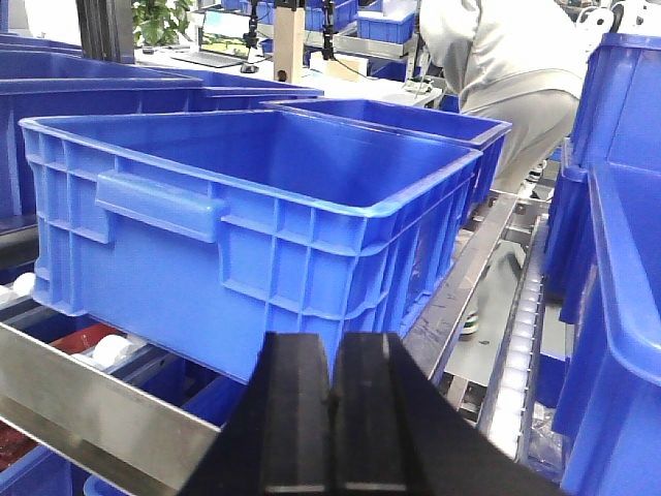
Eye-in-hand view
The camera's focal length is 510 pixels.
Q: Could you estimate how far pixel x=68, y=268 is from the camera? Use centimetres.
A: Somewhere near 43.7 cm.
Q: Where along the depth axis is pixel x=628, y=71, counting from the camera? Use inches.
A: Its depth is about 22.9 in.
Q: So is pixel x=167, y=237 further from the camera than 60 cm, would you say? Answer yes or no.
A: No
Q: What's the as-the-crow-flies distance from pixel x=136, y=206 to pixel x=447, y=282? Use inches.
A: Close to 15.3 in.
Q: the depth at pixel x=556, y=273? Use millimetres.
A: 680 mm or so.
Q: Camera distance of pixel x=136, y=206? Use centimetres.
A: I'd estimate 36.7 cm.
